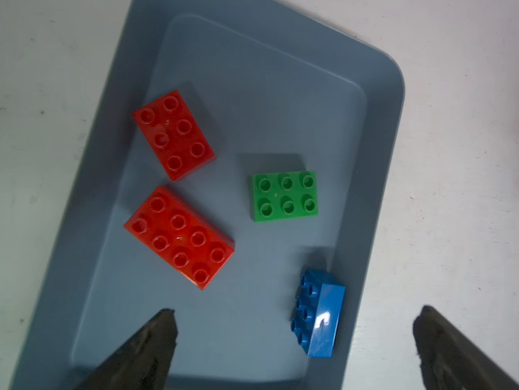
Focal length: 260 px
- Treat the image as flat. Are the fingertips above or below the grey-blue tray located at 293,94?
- below
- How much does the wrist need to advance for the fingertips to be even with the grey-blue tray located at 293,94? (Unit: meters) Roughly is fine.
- 0.16 m
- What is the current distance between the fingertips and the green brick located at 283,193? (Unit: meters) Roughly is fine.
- 0.10 m
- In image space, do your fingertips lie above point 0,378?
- yes
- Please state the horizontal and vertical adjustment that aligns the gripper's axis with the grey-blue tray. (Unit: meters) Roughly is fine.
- 0.00 m to the left, 0.04 m up
